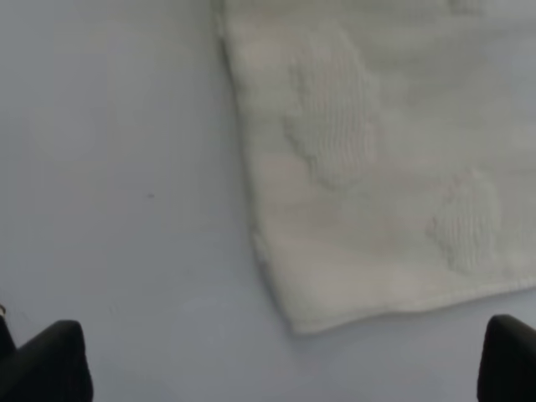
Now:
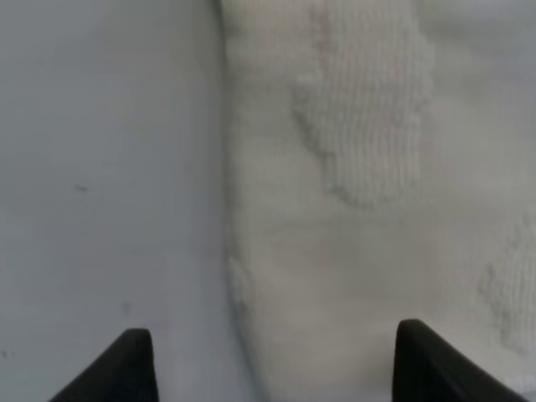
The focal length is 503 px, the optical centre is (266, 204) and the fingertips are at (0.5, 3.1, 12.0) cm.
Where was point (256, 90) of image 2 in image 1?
[259, 124]
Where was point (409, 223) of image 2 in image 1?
[371, 195]
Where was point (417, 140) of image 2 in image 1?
[372, 140]
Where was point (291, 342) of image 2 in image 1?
[301, 281]
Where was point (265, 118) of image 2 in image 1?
[267, 140]
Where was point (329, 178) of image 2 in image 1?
[313, 173]
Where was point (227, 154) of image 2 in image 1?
[244, 165]
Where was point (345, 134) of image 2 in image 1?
[321, 143]
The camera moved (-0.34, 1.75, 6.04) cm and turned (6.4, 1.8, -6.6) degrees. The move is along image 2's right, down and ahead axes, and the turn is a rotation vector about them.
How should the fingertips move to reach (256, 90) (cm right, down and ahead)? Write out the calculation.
In image 1: (259, 124)
Lens distortion: small
Corrected for the turn = (259, 124) rotated by (-6.4, -1.8, 6.6) degrees = (249, 180)
Disparity in y = 180 − 90 = 90 px
Pixels from centre = 180 − 204 = -24 px
Depth = (focal length × move down − pixels from centre × move ahead) / disparity = (503 × 1.75 − (-24) × 6.04) / 90 = (880.25 − (-144.96)) / 90 = 1025.21 / 90 = 11.4 cm
Right of the camera = (x − centre x) × depth / focal length = (256 − 266) × 11.4 / 503 = -0.2 cm
Down from the camera = (y − centre y) × depth / focal length = (90 − 204) × 11.4 / 503 = -2.6 cm
From the fingertips = (right, down, depth) − fingertips = (-0.2, -2.6, 11.4) − (0.5, 3.1, 12.0) = (-0.7, -5.7, -0.6) cm
Between the fingers? no
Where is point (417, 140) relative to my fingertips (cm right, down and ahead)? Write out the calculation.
In image 1: (372, 140)
Lens distortion: small
Corrected for the turn = (372, 140) rotated by (-6.4, -1.8, 6.6) degrees = (358, 208)
Disparity in y = 208 − 140 = 68 px
Pixels from centre = 208 − 204 = 4 px
Depth = (focal length × move down − pixels from centre × move ahead) / disparity = (503 × 1.75 − 4 × 6.04) / 68 = (880.25 − 24.16) / 68 = 856.09 / 68 = 12.6 cm
Right of the camera = (x − centre x) × depth / focal length = (417 − 266) × 12.6 / 503 = 3.8 cm
Down from the camera = (y − centre y) × depth / focal length = (140 − 204) × 12.6 / 503 = -1.6 cm
From the fingertips = (right, down, depth) − fingertips = (3.8, -1.6, 12.6) − (0.5, 3.1, 12.0) = (3.3, -4.7, 0.6) cm
Between the fingers? no
